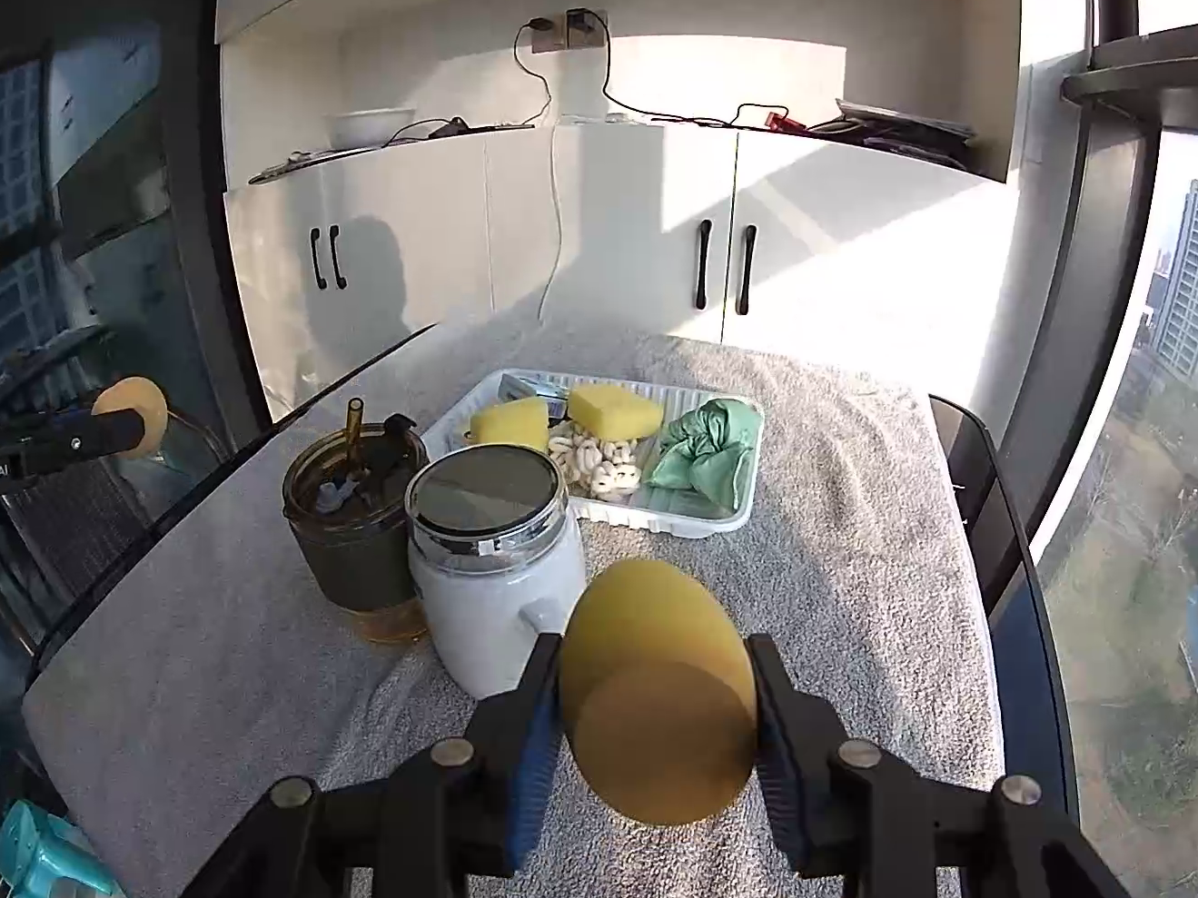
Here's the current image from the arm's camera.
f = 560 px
Which would turn out longer in real life, the green cloth at pixel (703, 449) or the yellow egg-shaped sponge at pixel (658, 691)? Answer in JSON. Answer: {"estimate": "green cloth"}
vertically in the picture, does the green cloth at pixel (703, 449) go down or up to reach the yellow egg-shaped sponge? Answer in JSON. Answer: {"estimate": "down"}
Does sliding the yellow egg-shaped sponge across to the green cloth at pixel (703, 449) bring it closer to the camera or take it farther from the camera? Answer in JSON. Answer: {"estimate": "farther"}
